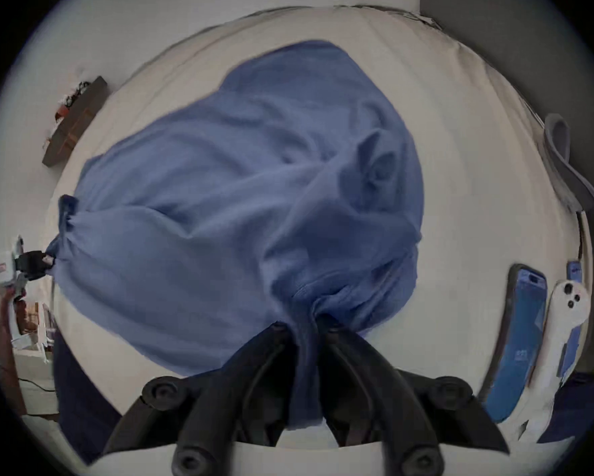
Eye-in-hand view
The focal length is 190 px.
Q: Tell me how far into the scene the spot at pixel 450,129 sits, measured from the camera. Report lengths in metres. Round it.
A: About 0.15m from the camera.
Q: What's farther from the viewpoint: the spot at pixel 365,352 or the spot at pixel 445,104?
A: The spot at pixel 445,104 lies farther out.
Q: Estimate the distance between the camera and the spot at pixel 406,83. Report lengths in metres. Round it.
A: The camera is 0.17m from the spot at pixel 406,83.
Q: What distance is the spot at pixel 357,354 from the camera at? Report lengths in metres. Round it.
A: 0.07m.
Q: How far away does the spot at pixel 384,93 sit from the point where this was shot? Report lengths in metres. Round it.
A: 0.17m from the camera.
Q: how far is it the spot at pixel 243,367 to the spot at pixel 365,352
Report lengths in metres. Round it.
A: Close to 0.05m.
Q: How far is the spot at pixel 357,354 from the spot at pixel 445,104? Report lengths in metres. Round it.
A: Close to 0.29m.
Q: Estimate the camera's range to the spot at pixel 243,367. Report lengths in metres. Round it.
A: I'd say 0.06m.
